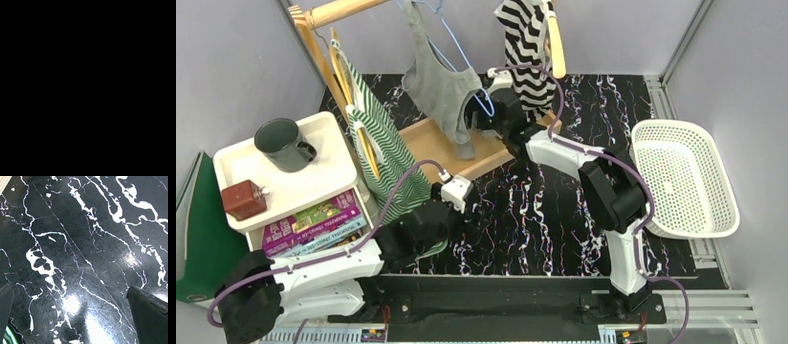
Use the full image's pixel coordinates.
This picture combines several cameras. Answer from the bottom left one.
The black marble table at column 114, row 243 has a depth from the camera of 27.6 centimeters.
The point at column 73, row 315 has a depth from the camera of 24.0 centimeters.
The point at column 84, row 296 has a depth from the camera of 24.8 centimeters.
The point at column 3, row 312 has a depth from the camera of 12.7 centimeters.
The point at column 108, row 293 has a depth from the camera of 25.5 centimeters.
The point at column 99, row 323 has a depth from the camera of 24.3 centimeters.
